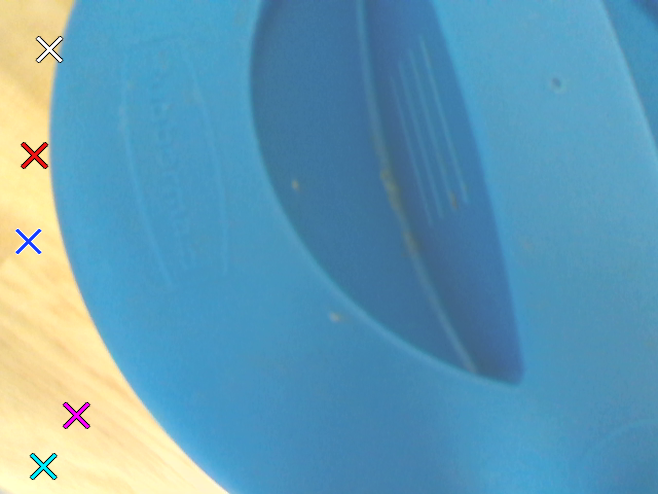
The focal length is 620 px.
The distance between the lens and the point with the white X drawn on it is 36.4cm.
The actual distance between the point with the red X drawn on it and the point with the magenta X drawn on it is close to 17.2cm.
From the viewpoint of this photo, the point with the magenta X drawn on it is 41.7cm away.
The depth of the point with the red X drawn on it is 37.5cm.
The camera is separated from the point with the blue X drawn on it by 38.4cm.
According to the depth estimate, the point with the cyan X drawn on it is 41.8cm from the camera.
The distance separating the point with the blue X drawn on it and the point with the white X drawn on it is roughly 11.5cm.
